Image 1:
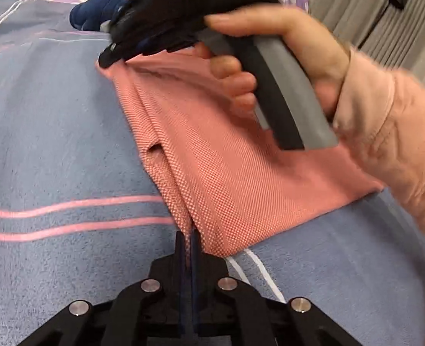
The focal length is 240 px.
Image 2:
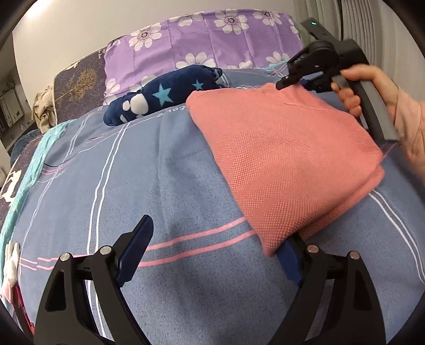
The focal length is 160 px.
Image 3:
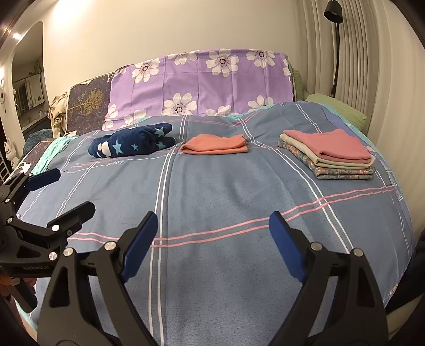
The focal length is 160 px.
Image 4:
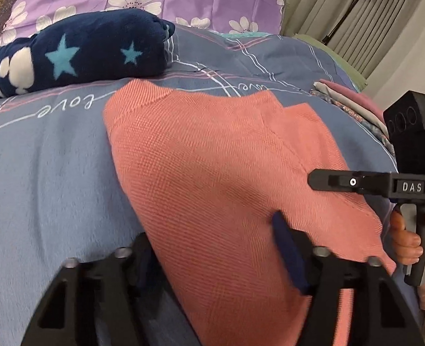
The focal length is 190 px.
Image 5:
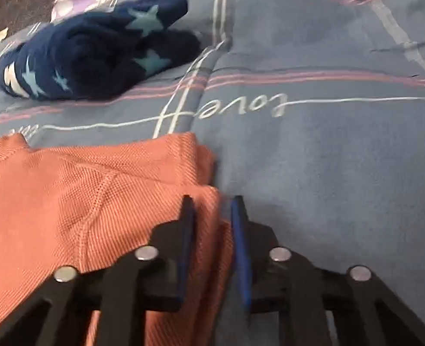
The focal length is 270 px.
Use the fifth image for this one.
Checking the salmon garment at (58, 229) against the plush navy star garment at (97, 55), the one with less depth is the salmon garment.
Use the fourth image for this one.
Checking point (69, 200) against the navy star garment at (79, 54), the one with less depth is point (69, 200).
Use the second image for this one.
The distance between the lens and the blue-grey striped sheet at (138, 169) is 19.4 centimeters.
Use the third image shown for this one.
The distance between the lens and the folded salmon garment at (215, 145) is 47.1 centimeters.
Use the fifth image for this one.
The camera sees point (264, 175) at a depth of 15.1 centimeters.
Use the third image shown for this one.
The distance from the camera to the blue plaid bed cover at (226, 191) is 32.6 centimeters.
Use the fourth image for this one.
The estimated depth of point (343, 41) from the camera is 77.2 centimeters.
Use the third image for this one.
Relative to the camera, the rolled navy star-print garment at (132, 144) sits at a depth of 48.0 centimeters.
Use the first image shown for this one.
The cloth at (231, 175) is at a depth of 15.7 centimeters.
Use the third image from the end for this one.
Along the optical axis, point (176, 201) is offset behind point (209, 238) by 6.6 centimeters.
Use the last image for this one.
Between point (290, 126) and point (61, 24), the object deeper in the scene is point (61, 24).
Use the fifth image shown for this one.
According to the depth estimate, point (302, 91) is 18.9 centimeters from the camera.
